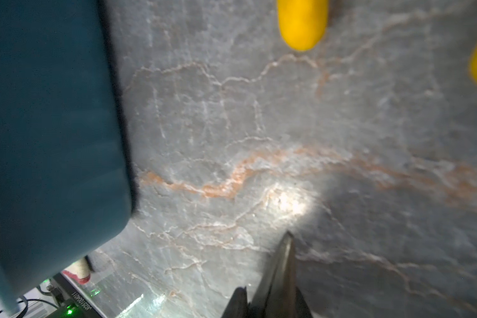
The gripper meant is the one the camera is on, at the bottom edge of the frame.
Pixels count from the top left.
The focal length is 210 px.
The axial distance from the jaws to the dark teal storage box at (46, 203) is 0.014 m.
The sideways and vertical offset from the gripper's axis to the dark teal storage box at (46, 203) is 0.094 m to the left and 0.039 m up.
